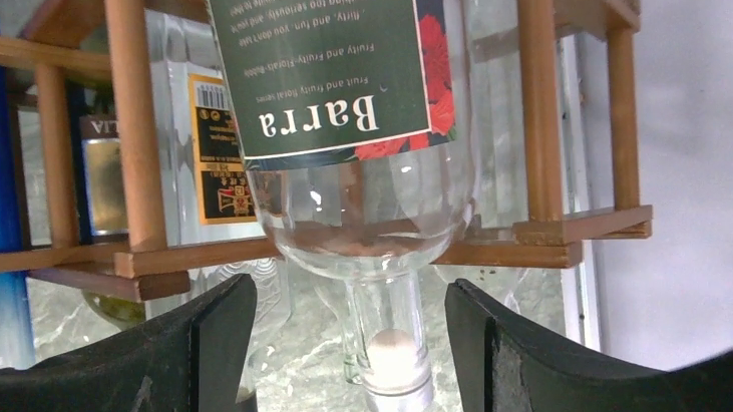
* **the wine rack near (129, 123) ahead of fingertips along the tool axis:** 5 cm
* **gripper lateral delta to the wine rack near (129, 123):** left: 8 cm
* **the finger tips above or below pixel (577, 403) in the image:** above
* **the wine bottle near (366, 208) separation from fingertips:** 3 cm
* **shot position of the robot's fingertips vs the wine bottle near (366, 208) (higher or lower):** lower
